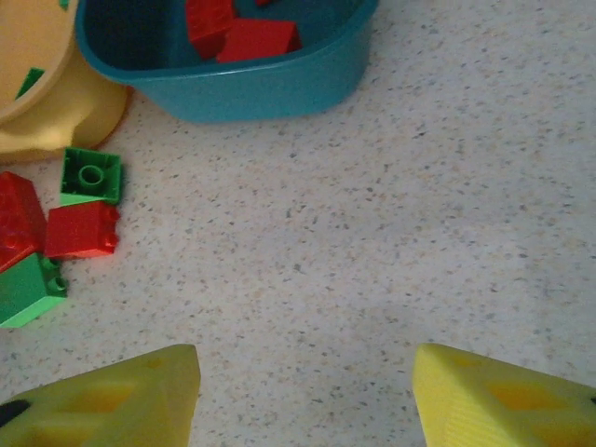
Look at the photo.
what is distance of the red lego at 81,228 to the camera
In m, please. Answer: 0.221 metres.
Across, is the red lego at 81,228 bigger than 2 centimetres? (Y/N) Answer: Y.
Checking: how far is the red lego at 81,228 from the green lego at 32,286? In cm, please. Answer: 4.5 centimetres.
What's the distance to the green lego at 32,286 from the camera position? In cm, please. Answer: 21.8 centimetres.
